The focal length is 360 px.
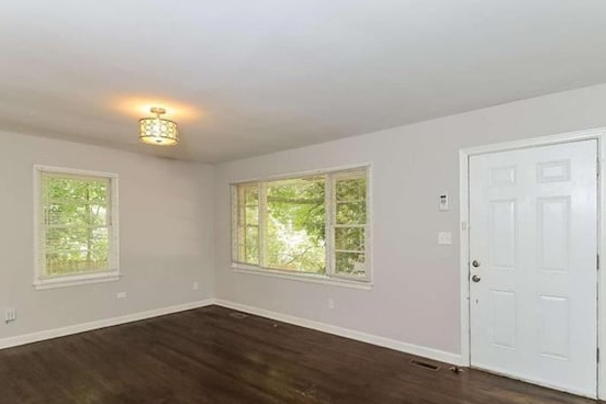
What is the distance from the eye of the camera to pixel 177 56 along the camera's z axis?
2285 millimetres

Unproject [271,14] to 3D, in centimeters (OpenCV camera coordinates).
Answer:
(-16, -94, 183)

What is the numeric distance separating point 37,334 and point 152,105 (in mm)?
3322

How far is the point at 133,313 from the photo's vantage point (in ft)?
17.3

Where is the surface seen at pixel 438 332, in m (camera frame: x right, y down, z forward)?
(1.40, 1.34, 3.68)

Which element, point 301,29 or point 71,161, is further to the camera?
point 71,161

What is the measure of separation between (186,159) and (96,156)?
1329 mm

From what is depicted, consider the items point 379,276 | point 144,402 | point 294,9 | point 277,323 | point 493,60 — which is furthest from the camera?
point 277,323

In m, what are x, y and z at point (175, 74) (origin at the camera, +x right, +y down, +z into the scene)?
(-0.90, -0.89, 2.55)

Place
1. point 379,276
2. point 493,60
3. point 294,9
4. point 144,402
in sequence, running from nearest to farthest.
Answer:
point 294,9 < point 493,60 < point 144,402 < point 379,276

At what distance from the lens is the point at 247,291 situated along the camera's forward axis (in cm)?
579

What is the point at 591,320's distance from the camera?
287 centimetres

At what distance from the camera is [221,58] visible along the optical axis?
2.32 meters

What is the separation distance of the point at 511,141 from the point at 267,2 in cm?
260

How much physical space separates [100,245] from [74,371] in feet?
6.61

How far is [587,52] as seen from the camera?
2293mm

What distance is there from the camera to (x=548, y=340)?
3.06 m

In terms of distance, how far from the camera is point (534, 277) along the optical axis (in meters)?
3.15

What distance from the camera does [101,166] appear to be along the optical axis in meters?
5.02

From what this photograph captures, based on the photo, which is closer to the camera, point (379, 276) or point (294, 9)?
point (294, 9)

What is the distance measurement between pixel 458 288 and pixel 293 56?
271 centimetres

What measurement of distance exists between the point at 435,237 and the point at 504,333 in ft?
3.50
